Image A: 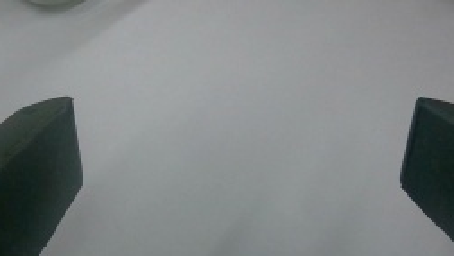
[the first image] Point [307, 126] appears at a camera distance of 7.0 in.
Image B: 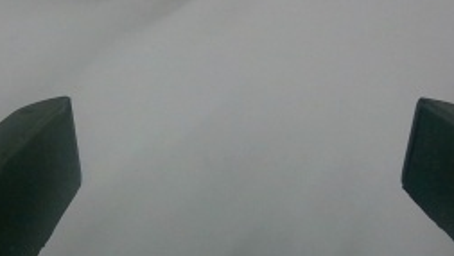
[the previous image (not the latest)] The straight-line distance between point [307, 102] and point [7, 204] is 5.7 in.
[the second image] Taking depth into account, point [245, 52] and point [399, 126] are 3.4 in apart.
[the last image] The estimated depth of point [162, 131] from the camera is 7.0 in.
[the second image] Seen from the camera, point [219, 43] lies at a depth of 8.5 in.
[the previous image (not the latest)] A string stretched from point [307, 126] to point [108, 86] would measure 3.9 in.
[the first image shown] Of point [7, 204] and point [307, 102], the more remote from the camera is point [307, 102].
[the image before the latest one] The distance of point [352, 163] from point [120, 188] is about 3.8 in.
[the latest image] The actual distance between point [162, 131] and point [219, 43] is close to 2.6 in.
